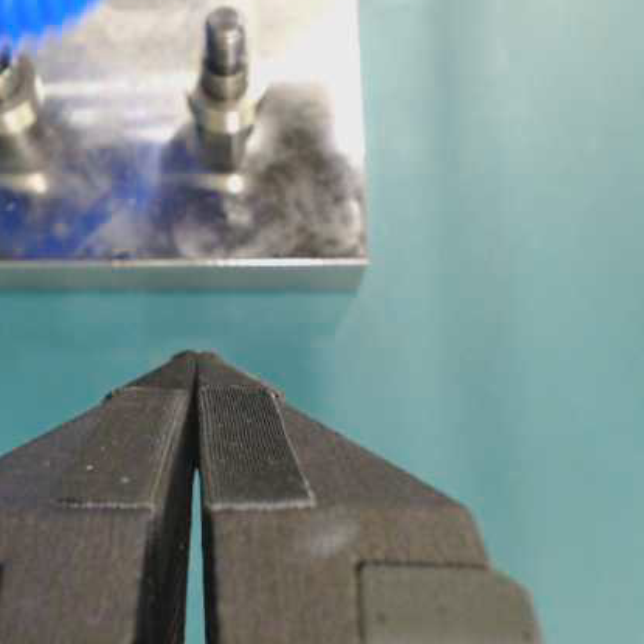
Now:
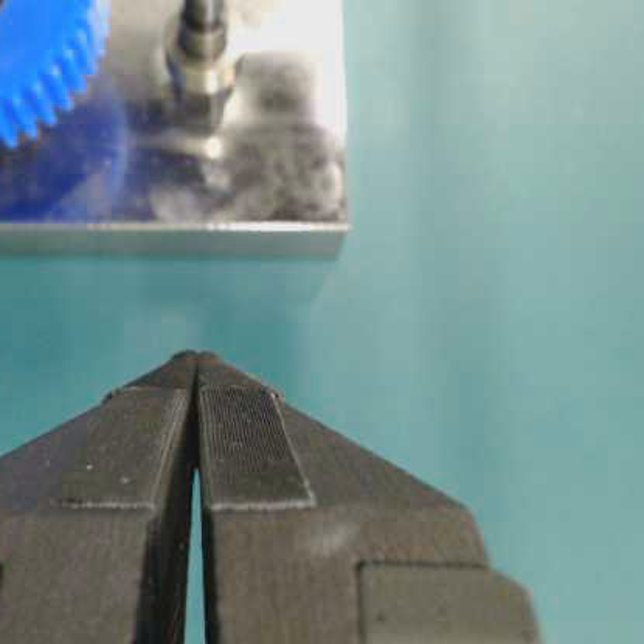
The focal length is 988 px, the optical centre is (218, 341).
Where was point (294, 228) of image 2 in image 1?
[314, 263]
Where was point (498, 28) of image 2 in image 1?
[514, 64]
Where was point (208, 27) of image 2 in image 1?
[229, 70]
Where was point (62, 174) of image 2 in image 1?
[88, 213]
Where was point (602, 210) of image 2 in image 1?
[619, 242]
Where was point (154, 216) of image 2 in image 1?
[178, 253]
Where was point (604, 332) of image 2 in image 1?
[623, 363]
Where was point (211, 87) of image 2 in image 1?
[232, 127]
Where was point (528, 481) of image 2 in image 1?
[549, 511]
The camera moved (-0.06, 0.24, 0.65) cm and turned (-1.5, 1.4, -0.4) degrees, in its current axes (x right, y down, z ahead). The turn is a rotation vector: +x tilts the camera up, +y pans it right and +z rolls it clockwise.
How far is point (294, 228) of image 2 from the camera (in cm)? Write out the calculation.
In image 1: (314, 263)
Lens distortion: small
With the camera's turn undone = (314, 263) rotated by (1.5, -1.4, 0.4) degrees = (291, 238)
Parallax in y = 238 - 228 = 10 px
Pixels from centre = 238 - 341 = -103 px
Depth = (focal length * move down - pixels from centre * move ahead) / parallax = (988 * 0.24 - (-103) * 0.65) / 10 = (237.12 - (-66.95)) / 10 = 304.07 / 10 = 30.4 cm
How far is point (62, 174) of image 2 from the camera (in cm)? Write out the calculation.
In image 1: (88, 213)
Lens distortion: small
With the camera's turn undone = (88, 213) rotated by (1.5, -1.4, 0.4) degrees = (64, 185)
Parallax in y = 185 - 174 = 11 px
Pixels from centre = 185 - 341 = -156 px
Depth = (focal length * move down - pixels from centre * move ahead) / parallax = (988 * 0.24 - (-156) * 0.65) / 11 = (237.12 - (-101.4)) / 11 = 338.52 / 11 = 30.8 cm
